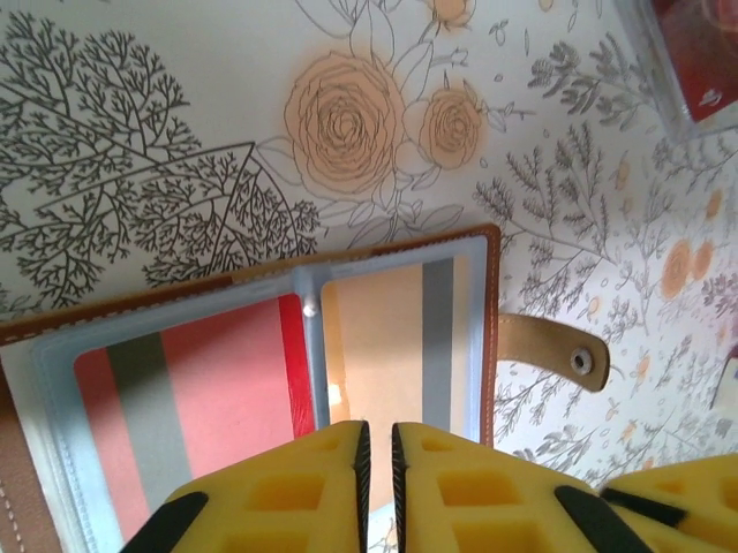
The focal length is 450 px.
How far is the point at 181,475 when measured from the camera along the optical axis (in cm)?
11.5

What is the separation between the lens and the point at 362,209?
0.139 metres

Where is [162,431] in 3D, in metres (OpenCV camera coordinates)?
(-0.051, 0.038, 0.109)

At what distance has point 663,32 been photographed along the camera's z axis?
0.651ft

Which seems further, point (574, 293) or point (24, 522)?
point (574, 293)

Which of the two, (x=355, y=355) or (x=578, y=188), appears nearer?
(x=355, y=355)

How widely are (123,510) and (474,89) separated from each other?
6.39 inches

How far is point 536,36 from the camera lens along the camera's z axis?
166 millimetres

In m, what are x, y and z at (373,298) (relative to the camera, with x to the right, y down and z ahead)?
(0.000, 0.007, 0.136)

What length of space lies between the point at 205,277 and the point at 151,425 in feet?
0.125

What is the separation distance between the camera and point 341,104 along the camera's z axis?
127 millimetres

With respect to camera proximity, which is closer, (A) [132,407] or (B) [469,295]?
(A) [132,407]

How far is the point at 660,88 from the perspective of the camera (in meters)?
0.222

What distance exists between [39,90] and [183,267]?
46 millimetres

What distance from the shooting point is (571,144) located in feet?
0.633

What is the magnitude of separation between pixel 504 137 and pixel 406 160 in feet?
0.157

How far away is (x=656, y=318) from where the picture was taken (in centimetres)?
28.7

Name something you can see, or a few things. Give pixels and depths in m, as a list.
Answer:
- orange card (381,347): 0.142 m
